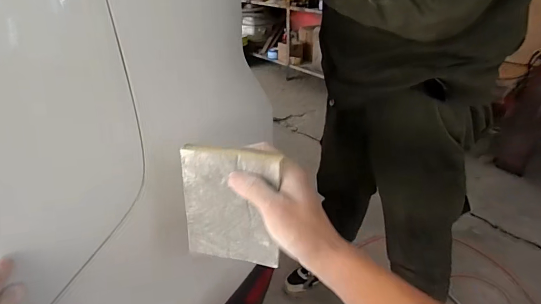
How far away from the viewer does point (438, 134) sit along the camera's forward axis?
63.3cm

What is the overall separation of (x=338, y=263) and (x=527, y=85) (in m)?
2.038

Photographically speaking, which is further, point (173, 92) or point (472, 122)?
point (472, 122)

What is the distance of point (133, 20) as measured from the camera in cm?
47.2

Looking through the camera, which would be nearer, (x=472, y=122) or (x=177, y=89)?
(x=177, y=89)

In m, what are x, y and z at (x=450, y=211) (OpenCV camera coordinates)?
(0.383, 0.126, 0.759)

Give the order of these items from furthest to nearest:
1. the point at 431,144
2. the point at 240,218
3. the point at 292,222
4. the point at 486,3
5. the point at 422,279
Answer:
the point at 422,279, the point at 431,144, the point at 486,3, the point at 240,218, the point at 292,222

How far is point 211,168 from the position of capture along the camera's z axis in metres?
0.335

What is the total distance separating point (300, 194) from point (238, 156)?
6.5 centimetres

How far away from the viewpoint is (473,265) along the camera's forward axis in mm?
1390

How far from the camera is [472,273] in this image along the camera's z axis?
138.4cm

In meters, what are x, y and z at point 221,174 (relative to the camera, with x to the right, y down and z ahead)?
(-0.046, 0.021, 0.334)

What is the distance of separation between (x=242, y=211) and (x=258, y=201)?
0.048 metres

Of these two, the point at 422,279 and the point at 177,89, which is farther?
the point at 422,279

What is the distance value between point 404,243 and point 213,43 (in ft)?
1.920

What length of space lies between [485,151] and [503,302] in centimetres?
91.2

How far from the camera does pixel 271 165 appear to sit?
0.316 metres

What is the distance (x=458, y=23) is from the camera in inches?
19.77

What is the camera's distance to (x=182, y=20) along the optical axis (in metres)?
0.511

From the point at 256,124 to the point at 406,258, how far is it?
1.590 ft

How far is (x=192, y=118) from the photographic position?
0.565 metres

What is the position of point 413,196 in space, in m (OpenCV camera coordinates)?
(0.289, 0.090, 0.722)

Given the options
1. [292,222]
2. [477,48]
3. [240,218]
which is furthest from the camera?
[477,48]
